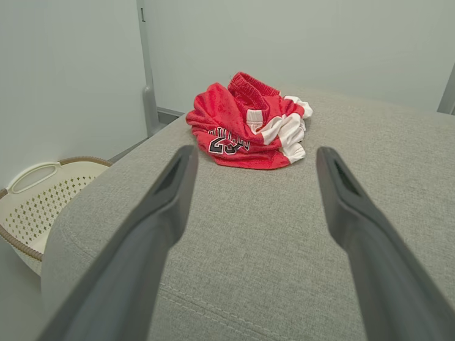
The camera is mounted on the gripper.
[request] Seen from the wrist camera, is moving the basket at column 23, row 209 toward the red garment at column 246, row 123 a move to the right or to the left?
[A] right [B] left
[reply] [A] right
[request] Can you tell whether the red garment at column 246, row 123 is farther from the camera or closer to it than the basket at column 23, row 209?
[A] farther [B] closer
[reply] [B] closer
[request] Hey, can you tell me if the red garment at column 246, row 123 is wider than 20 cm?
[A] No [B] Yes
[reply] [A] No
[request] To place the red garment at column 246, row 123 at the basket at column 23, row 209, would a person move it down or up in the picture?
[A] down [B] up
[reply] [A] down
